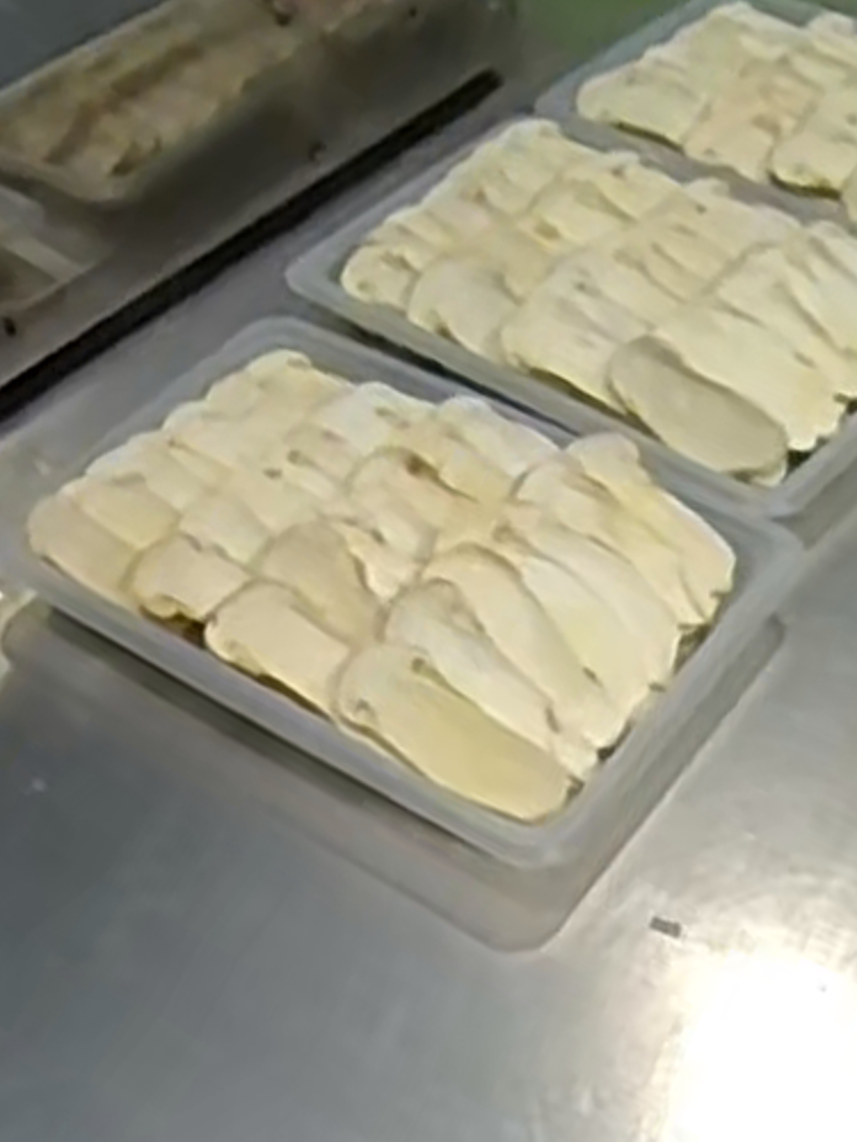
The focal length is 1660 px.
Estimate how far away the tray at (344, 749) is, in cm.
49.8
